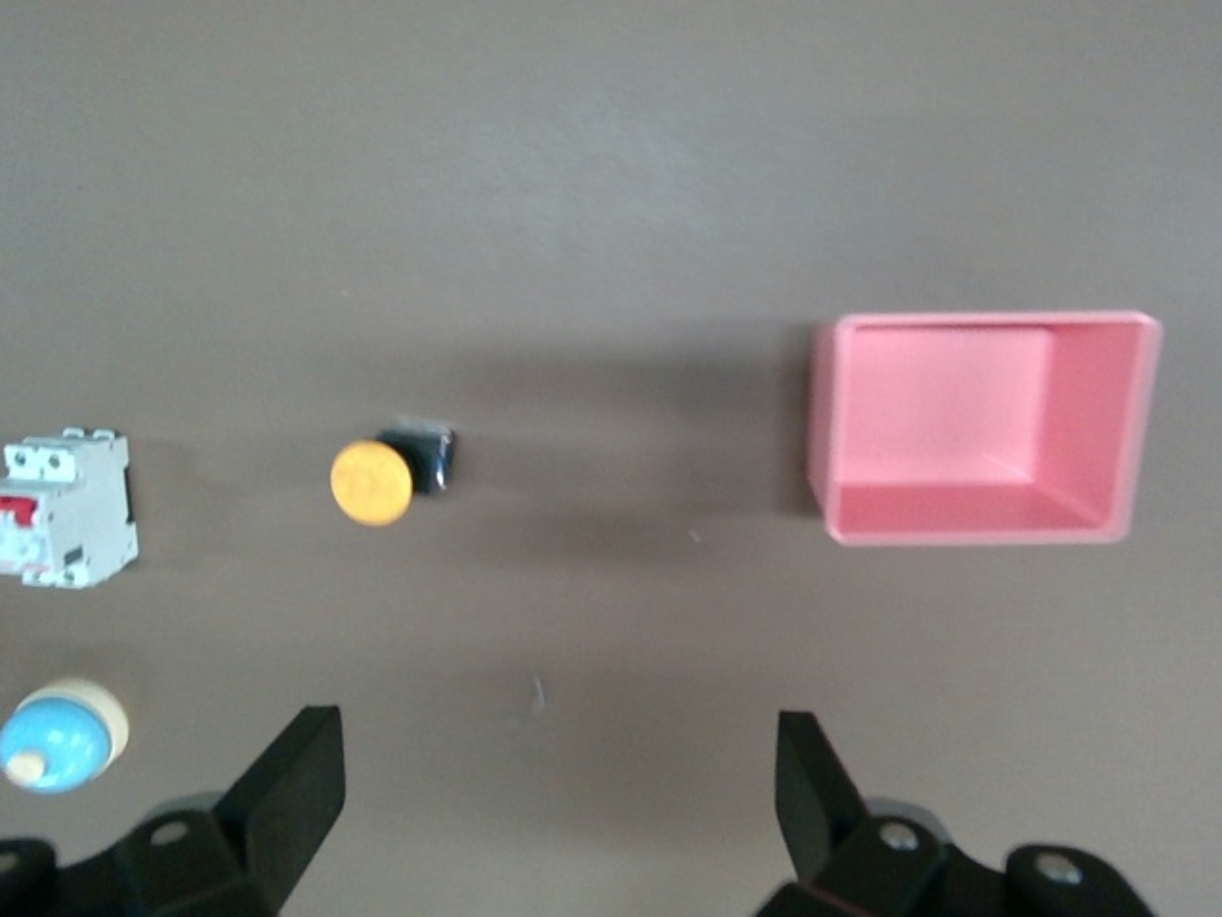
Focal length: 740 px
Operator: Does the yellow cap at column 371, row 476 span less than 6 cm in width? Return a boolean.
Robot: True
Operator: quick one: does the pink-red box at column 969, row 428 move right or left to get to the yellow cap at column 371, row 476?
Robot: left
